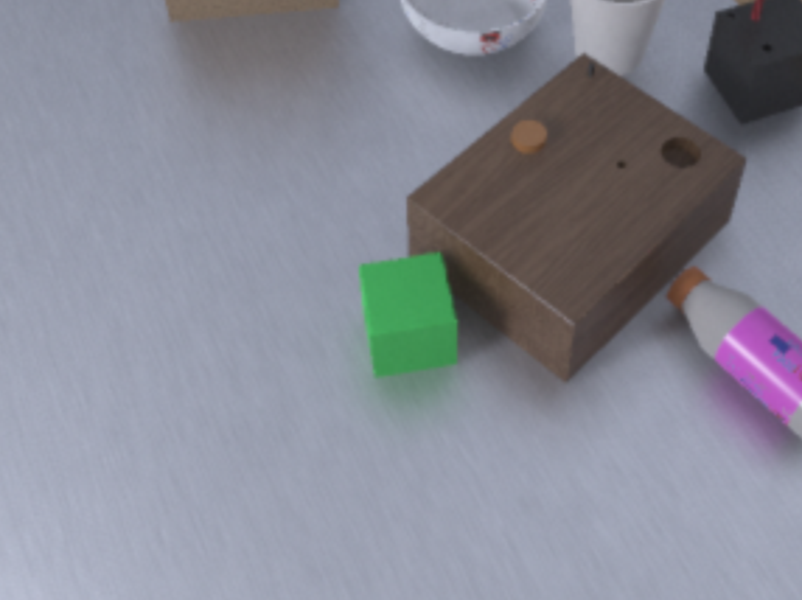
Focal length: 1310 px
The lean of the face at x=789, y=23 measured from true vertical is 90°.
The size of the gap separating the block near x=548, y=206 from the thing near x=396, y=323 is 0.007 metres.
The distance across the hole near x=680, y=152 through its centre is 0.028 metres.
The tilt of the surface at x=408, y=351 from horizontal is 90°.
